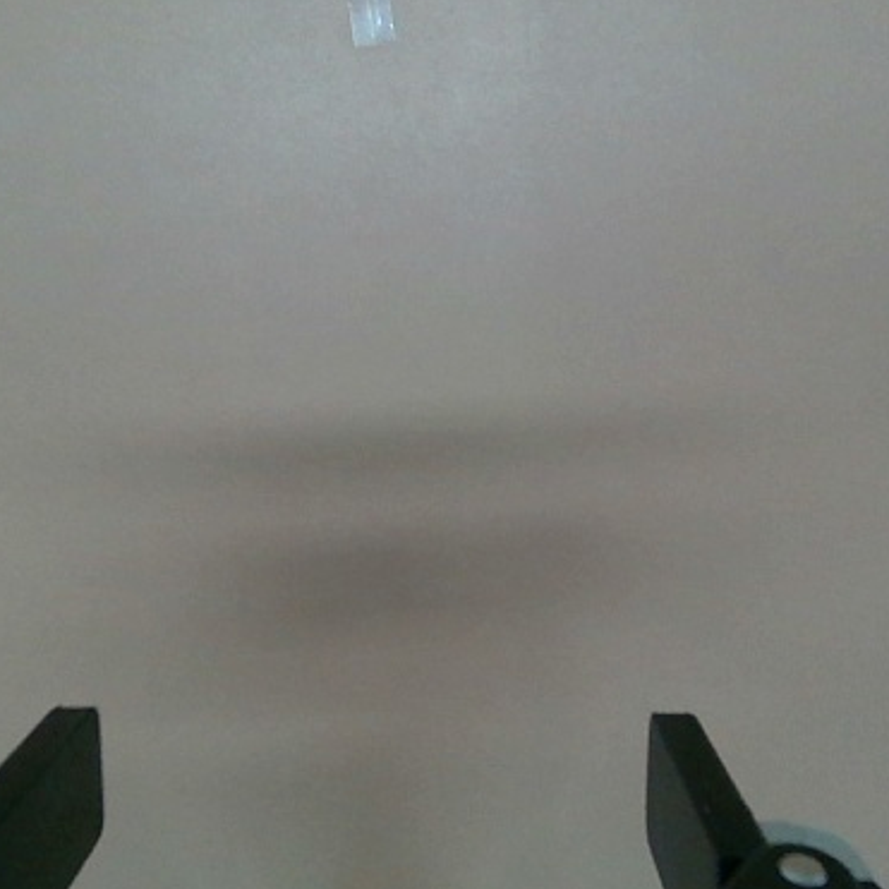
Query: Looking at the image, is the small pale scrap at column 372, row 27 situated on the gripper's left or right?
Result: Left, that's it.
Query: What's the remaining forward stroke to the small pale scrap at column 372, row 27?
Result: Approx. 38.0 centimetres.
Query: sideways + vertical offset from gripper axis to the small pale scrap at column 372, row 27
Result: Shift 2.6 centimetres to the left and 22.8 centimetres up.
